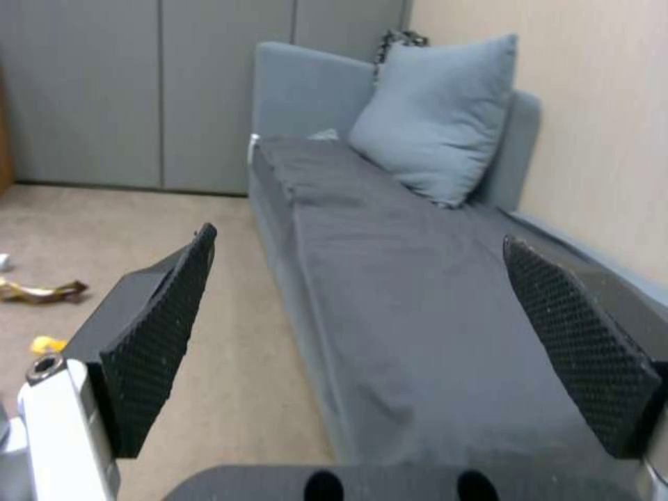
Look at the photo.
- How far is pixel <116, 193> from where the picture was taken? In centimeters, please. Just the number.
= 149.2
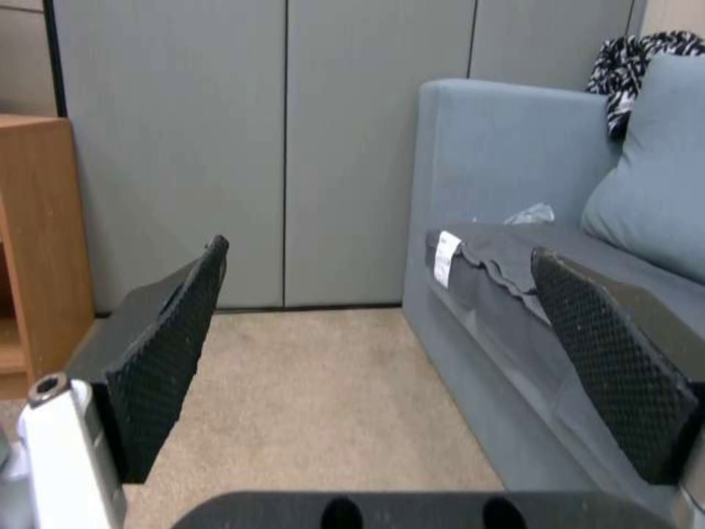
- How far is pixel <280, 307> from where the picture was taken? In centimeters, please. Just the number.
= 118.1
